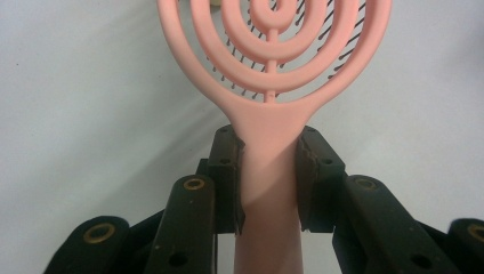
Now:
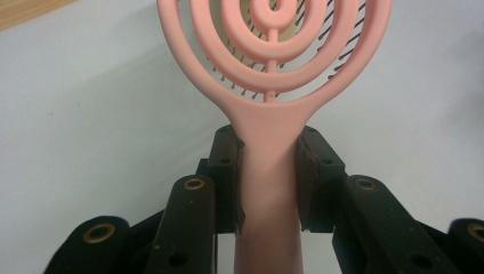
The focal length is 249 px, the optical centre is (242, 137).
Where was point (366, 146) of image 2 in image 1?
[362, 97]
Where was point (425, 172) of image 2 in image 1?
[424, 123]
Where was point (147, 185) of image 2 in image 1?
[115, 158]
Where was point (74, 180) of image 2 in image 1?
[27, 159]
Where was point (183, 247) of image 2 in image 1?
on the gripper
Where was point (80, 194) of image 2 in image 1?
[37, 174]
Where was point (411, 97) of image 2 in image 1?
[413, 37]
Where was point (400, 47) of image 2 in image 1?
out of view
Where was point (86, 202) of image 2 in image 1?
[45, 182]
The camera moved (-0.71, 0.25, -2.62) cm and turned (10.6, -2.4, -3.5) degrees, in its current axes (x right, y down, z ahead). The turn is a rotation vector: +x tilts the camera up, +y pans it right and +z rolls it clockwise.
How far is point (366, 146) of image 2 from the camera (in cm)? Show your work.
In image 1: (362, 97)
Lens distortion: small
Corrected for the turn = (362, 97) rotated by (-10.6, 2.4, 3.5) degrees = (375, 151)
Parallax in x = 375 - 366 = 9 px, too small to triangulate
Estimated depth ≈ 21.1 cm
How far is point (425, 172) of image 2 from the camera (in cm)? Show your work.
In image 1: (424, 123)
Lens distortion: small
Corrected for the turn = (424, 123) rotated by (-10.6, 2.4, 3.5) degrees = (442, 182)
Parallax in x = 442 - 425 = 17 px
Pixels from centre = 442 - 242 = 200 px
Depth = (focal length · move right - pixels from centre · move ahead) / parallax = (249 · (-0.71) - 200 · (-2.62)) / 17 = (-176.79 - (-524)) / 17 = 347.21 / 17 = 20.4 cm
